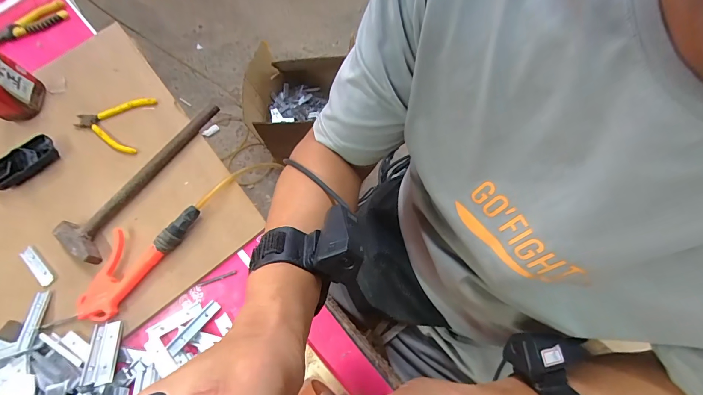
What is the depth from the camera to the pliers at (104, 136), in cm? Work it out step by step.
Edge pixels: (74, 125), (157, 102)
Actual span across the view ≈ 15.7 cm
Span in pixels = √((157 - 74)² + (125 - 102)²) = 86 px
Focal length ≈ 330 px
Distance = focal length × actual span / span in pixels = 330 × 15.7 / 86 = 60.2 cm
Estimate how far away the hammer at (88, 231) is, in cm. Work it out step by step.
Edge pixels: (55, 238), (219, 109)
Actual span across the view ≈ 34.3 cm
Span in pixels = √((219 - 55)² + (238 - 109)²) = 209 px
Distance = focal length × actual span / span in pixels = 330 × 34.3 / 209 = 54.2 cm
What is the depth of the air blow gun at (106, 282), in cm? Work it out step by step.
Edge pixels: (44, 328), (199, 210)
Actual span across the view ≈ 28.4 cm
Span in pixels = √((199 - 44)² + (328 - 210)²) = 195 px
Distance = focal length × actual span / span in pixels = 330 × 28.4 / 195 = 48.1 cm
